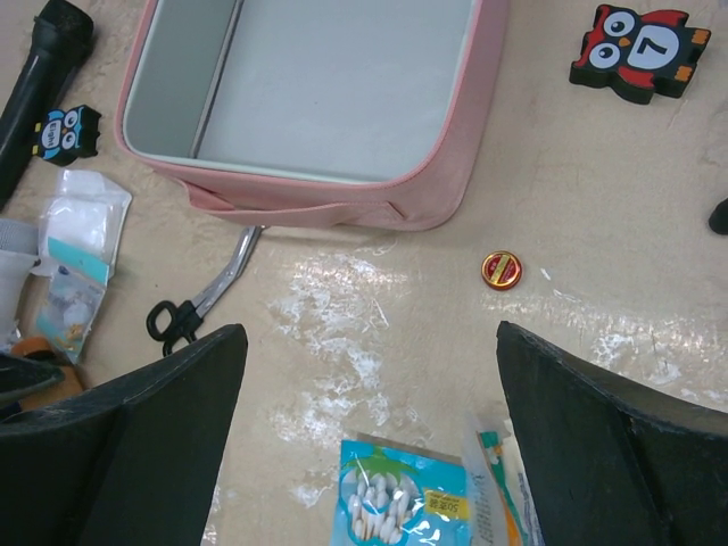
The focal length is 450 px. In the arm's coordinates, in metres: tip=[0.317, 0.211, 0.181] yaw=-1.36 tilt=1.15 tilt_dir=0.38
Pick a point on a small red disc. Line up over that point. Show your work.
Small red disc: at (502, 270)
Spot straight below the gripper: (455, 362)
Error right in the picture ~ 0.035 m
Error up in the picture ~ 0.059 m
Picture right, in the arm's axes = (cos(yaw), sin(yaw)) = (cos(-1.36), sin(-1.36)) = (0.209, -0.978)
Picture up, in the arm's axes = (-sin(yaw), cos(yaw)) = (0.978, 0.209)
Move = error right * picture right + error up * picture up = 0.035 * (0.209, -0.978) + 0.059 * (0.978, 0.209) = (0.065, -0.022) m
Target = tip + move = (0.317, 0.211) + (0.065, -0.022) = (0.382, 0.189) m
Distance to move = sqrt(0.065**2 + (-0.022)**2) = 0.069 m
Already lined up (within 0.02 m)? 0.069 >= 0.02, so no
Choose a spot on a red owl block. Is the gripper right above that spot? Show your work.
Red owl block: at (640, 56)
Spot straight below the gripper: (455, 362)
Error right in the picture ~ 0.130 m
Error up in the picture ~ 0.185 m
Picture right, in the arm's axes = (cos(yaw), sin(yaw)) = (cos(-1.36), sin(-1.36)) = (0.209, -0.978)
Picture up, in the arm's axes = (-sin(yaw), cos(yaw)) = (0.978, 0.209)
Move = error right * picture right + error up * picture up = 0.130 * (0.209, -0.978) + 0.185 * (0.978, 0.209) = (0.208, -0.088) m
Target = tip + move = (0.317, 0.211) + (0.208, -0.088) = (0.525, 0.123) m
Distance to move = sqrt(0.208**2 + (-0.088)**2) = 0.226 m
Lined up (within 0.02 m)? 0.226 >= 0.02, so no
